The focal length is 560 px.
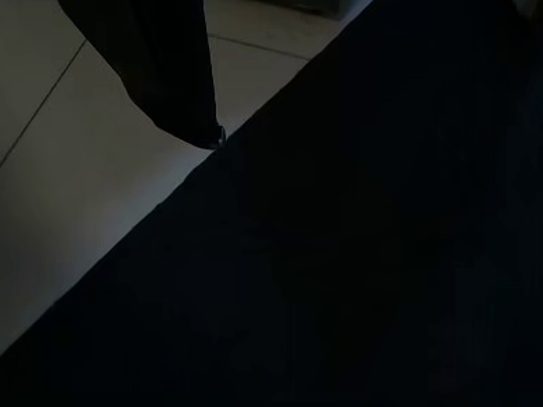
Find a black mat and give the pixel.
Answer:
(355,319)

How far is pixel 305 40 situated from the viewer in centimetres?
83.1

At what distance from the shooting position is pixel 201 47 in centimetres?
9.2

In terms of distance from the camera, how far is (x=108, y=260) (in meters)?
0.74

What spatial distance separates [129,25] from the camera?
7.8cm
